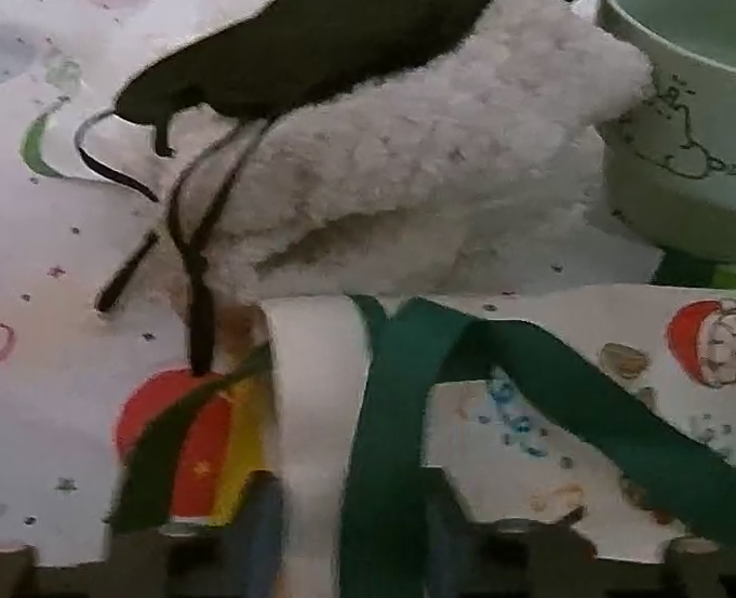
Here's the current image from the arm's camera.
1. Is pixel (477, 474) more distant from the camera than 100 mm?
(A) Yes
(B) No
(A) Yes
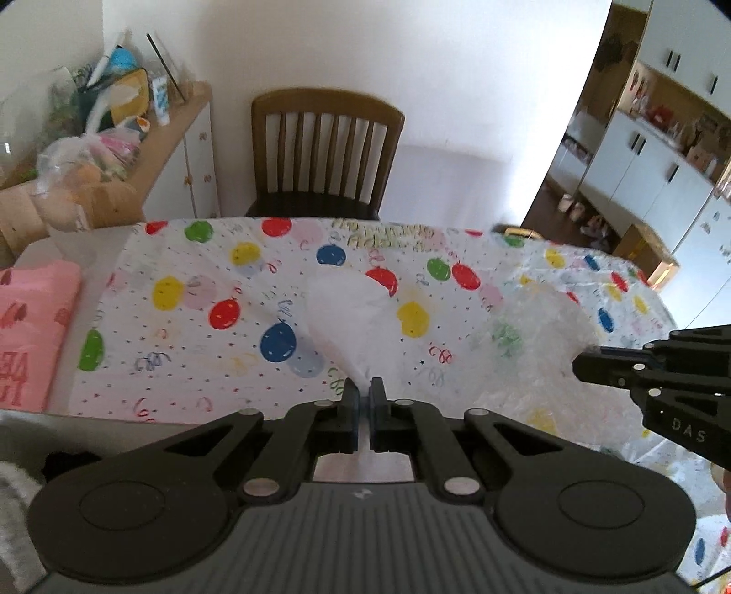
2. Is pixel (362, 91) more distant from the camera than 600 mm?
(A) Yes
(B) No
(A) Yes
